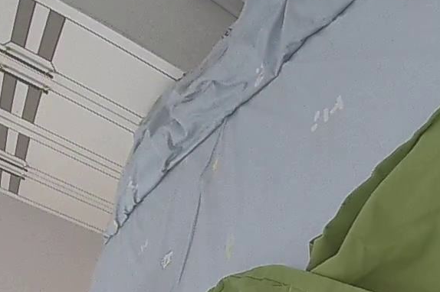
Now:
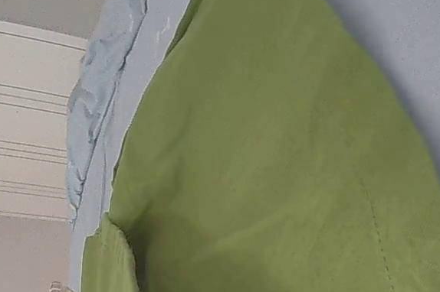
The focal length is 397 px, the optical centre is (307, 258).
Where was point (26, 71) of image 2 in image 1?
[105, 78]
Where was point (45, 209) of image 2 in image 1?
[73, 212]
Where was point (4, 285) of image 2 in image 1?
[8, 272]
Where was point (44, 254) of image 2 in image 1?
[57, 254]
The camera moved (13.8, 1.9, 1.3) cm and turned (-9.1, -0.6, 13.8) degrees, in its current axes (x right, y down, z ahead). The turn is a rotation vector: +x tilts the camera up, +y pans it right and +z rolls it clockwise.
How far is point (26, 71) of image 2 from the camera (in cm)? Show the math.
In image 1: (105, 78)
Lens distortion: too large to triangulate
Estimated depth ≈ 121.3 cm
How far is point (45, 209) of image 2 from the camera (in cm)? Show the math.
In image 1: (73, 212)
Lens distortion: too large to triangulate
Estimated depth ≈ 219.4 cm
